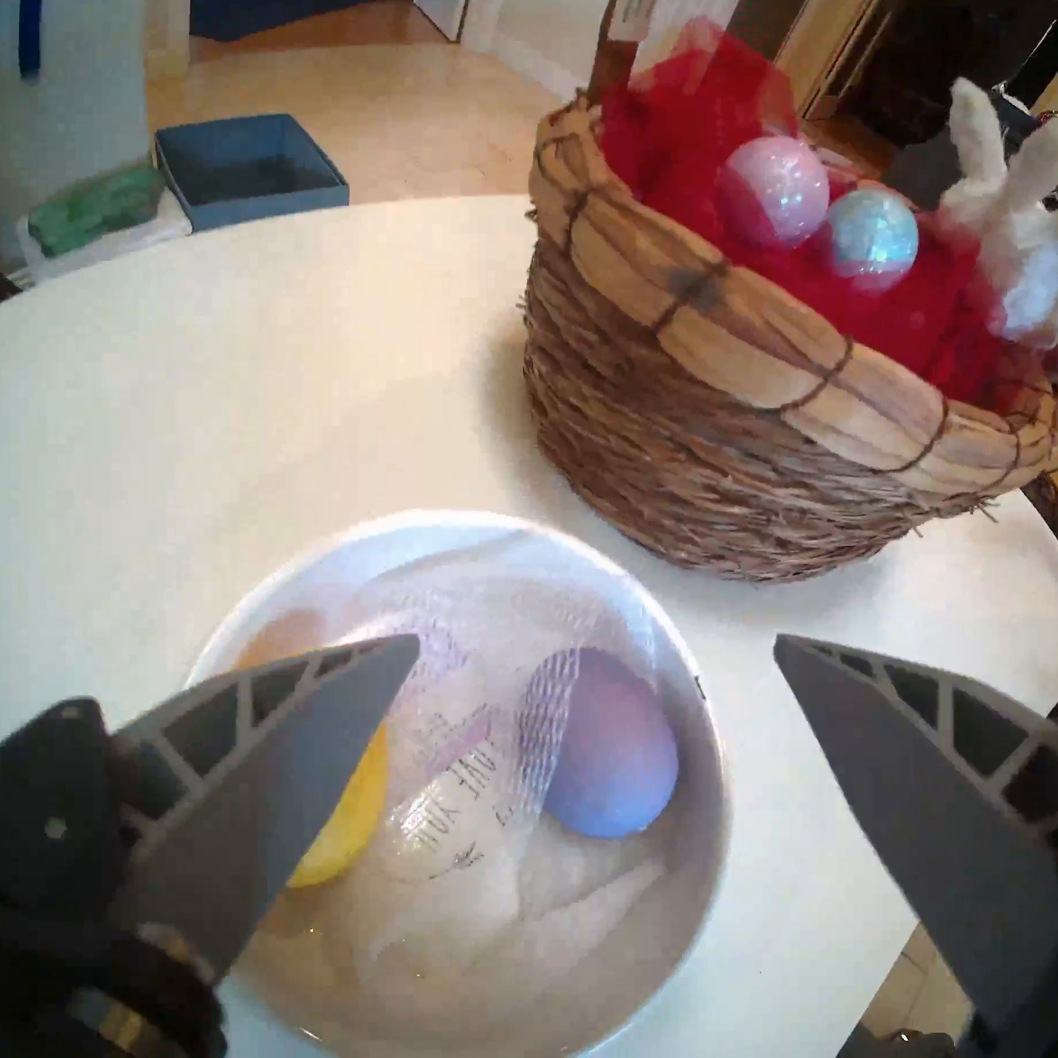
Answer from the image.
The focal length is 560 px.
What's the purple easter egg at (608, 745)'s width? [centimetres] 3.4
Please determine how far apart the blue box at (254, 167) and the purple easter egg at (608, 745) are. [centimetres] 158.1
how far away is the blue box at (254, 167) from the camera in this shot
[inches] 47.2
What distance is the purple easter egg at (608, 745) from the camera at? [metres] 0.146
